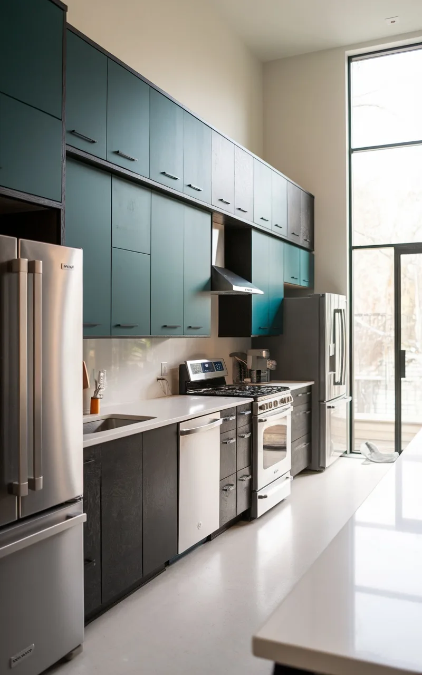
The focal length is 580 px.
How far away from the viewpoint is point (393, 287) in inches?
243

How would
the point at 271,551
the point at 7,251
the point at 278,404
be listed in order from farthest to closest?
the point at 278,404
the point at 271,551
the point at 7,251

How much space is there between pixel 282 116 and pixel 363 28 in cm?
119

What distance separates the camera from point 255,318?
5074 mm

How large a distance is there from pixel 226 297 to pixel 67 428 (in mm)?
3062

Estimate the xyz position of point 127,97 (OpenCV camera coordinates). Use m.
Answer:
(-0.47, -1.34, 3.22)

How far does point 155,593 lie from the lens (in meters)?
2.95

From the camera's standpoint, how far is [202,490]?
3471 mm

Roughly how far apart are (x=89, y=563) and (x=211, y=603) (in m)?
0.70

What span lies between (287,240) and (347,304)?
1053 mm

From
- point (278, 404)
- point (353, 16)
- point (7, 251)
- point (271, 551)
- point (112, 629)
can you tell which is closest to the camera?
point (7, 251)

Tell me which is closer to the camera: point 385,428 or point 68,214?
point 68,214

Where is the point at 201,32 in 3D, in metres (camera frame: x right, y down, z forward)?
(-0.09, -2.69, 5.08)

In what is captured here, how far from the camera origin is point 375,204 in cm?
627

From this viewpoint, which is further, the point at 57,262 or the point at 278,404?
the point at 278,404

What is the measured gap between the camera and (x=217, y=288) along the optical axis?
436cm

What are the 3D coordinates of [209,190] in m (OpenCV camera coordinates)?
(-0.01, -1.07, 4.18)

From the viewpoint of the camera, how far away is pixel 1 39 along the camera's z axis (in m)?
2.15

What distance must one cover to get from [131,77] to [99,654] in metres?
2.91

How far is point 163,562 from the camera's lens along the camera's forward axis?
3.11 m

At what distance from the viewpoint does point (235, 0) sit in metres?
5.21

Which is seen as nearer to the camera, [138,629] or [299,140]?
[138,629]

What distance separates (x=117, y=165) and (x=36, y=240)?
0.81 m
